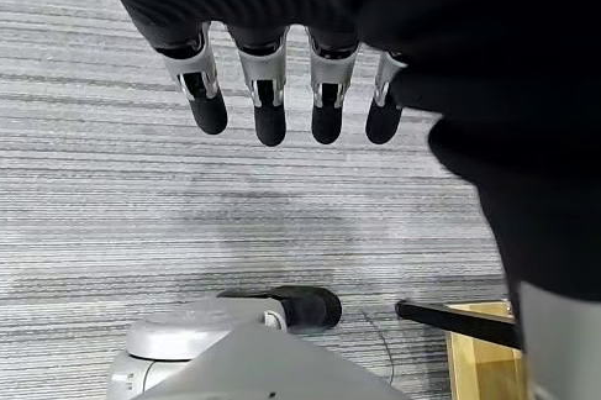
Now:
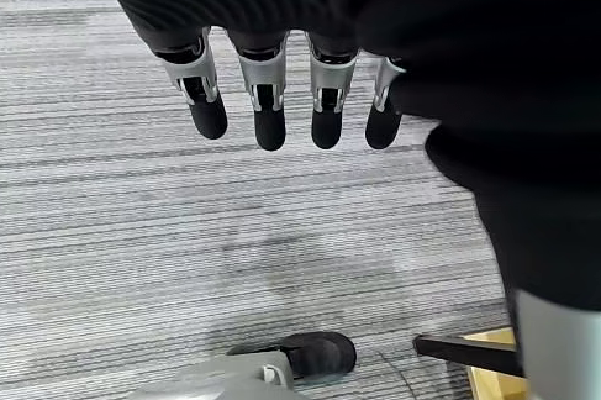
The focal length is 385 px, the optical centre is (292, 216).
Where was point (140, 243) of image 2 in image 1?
[137, 178]
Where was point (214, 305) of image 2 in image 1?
[208, 248]
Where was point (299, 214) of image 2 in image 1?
[302, 170]
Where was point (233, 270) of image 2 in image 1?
[231, 217]
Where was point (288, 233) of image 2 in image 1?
[288, 188]
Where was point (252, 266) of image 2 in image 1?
[250, 215]
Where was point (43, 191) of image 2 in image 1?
[38, 109]
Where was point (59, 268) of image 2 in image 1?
[52, 191]
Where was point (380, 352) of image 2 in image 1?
[364, 311]
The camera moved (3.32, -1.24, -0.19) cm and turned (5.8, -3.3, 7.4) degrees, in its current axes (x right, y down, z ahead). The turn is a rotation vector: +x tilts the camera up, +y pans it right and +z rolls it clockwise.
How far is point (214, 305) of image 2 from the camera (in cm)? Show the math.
Match in image 1: (208, 248)
Lens distortion: small
Without the rotation = (208, 248) rotated by (-5.8, 3.3, -7.4) degrees = (237, 296)
Disparity in x = 237 - 214 = 23 px
Pixels from centre = 237 - 292 = -55 px
Depth = (focal length × move right - pixels from centre × move ahead) / disparity = (385 × 3.32 - (-55) × (-0.19)) / 23 = (1278.2 - 10.45) / 23 = 1267.75 / 23 = 55.1 cm
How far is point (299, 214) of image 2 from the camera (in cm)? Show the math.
Match in image 1: (302, 170)
Lens distortion: small
Without the rotation = (302, 170) rotated by (-5.8, 3.3, -7.4) degrees = (321, 207)
Disparity in x = 321 - 299 = 22 px
Pixels from centre = 321 - 292 = 29 px
Depth = (focal length × move right - pixels from centre × move ahead) / disparity = (385 × 3.32 - 29 × (-0.19)) / 22 = (1278.2 - (-5.51)) / 22 = 1283.71 / 22 = 58.4 cm
